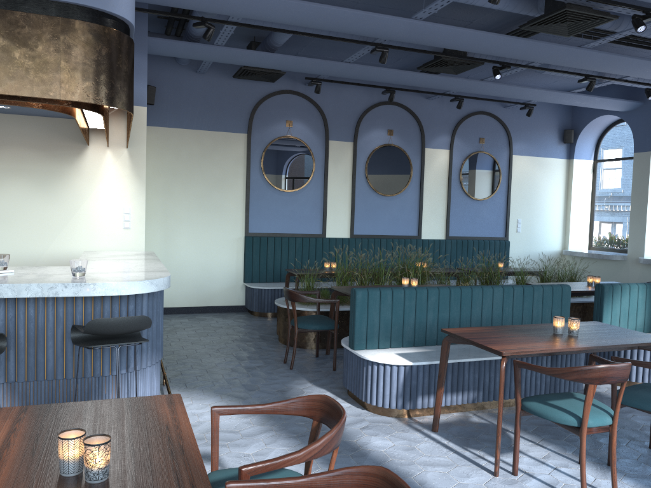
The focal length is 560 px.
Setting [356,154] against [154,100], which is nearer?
[154,100]

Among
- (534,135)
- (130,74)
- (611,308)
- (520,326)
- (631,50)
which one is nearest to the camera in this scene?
(130,74)

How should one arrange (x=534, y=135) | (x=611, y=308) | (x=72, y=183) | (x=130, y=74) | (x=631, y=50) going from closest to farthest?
(x=130, y=74) → (x=611, y=308) → (x=72, y=183) → (x=631, y=50) → (x=534, y=135)

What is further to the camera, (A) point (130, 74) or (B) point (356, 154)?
(B) point (356, 154)

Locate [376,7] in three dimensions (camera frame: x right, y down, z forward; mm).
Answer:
(582, -2693, 6410)

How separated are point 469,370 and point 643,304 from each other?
2349 millimetres

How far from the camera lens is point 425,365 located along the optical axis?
4.31 m

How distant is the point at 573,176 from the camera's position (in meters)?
10.4

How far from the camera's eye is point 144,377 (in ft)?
12.6

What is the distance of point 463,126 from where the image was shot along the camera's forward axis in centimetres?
968

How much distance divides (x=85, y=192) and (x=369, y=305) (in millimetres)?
3598

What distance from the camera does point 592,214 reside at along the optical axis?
10.6 metres

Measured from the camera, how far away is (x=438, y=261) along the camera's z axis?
9.59 meters

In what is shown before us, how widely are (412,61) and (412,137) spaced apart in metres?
1.27

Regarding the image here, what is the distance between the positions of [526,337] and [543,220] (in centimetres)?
719

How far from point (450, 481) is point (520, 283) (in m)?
4.93

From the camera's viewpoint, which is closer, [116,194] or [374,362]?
[374,362]

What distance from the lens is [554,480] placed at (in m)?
3.38

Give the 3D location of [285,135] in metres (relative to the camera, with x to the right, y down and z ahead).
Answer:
(-0.62, -1.66, 8.61)

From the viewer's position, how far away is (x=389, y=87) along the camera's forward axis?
8.56 metres

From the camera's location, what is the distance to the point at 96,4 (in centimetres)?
355

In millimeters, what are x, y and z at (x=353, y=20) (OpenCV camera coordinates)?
(266, -2156, 5425)

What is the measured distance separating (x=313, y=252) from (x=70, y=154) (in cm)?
388
